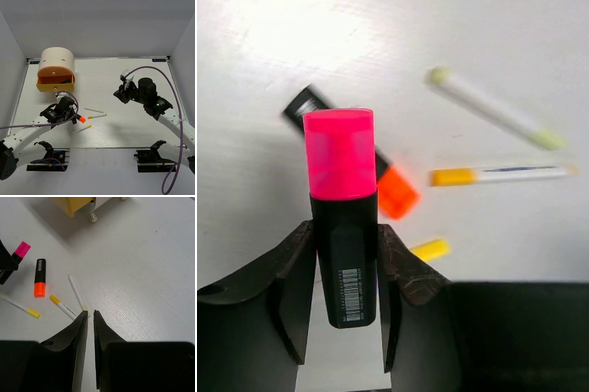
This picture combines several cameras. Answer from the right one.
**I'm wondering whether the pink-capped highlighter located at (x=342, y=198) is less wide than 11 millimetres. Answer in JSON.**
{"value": false}

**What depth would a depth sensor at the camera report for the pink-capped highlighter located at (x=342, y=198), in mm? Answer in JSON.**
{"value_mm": 129}

